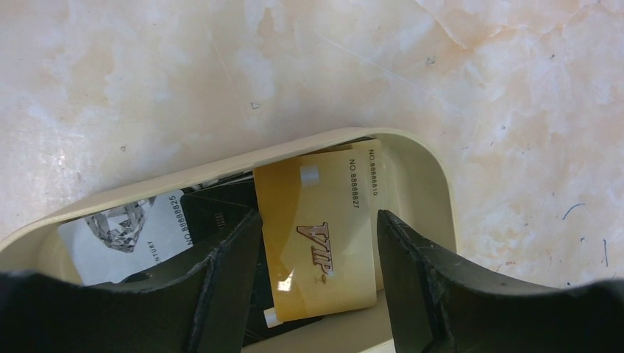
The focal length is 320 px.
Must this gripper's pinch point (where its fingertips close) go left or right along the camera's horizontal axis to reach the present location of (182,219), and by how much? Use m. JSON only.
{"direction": "left", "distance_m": 0.062}

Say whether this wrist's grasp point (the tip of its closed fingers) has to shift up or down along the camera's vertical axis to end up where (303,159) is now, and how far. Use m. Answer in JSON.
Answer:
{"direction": "up", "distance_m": 0.027}

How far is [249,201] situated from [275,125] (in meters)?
0.04

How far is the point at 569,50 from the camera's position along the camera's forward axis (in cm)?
19.9

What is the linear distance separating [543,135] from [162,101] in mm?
227

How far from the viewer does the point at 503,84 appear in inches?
7.50

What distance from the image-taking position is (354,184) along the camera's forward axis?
0.15m

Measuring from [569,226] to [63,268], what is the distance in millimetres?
307

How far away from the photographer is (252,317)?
6.28 inches

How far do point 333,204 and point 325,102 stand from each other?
0.05 metres

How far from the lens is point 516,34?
187 millimetres

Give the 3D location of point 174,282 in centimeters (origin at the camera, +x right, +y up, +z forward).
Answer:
(-3.1, -2.2, 6.7)

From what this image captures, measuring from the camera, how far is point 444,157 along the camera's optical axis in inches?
7.43

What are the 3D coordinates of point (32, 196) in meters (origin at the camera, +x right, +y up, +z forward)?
(-0.127, -0.009, 0.139)

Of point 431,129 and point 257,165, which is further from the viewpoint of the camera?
point 431,129

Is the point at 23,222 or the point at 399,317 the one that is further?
the point at 23,222

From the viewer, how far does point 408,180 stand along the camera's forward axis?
0.17m

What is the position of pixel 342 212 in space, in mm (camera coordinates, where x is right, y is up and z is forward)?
(12, -18, 155)

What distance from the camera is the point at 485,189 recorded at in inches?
7.89

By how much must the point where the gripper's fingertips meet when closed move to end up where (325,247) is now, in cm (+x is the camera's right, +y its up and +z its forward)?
(0.4, -1.6, 0.7)

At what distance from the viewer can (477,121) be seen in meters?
0.19

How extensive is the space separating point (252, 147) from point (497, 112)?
0.486ft

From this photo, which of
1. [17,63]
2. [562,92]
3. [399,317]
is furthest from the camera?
[562,92]

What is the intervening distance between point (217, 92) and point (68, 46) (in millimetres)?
62

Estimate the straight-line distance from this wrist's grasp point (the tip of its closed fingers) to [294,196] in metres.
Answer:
0.01

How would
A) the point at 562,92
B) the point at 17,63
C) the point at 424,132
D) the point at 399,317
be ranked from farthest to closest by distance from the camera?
the point at 562,92, the point at 424,132, the point at 17,63, the point at 399,317

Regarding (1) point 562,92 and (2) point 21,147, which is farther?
(1) point 562,92
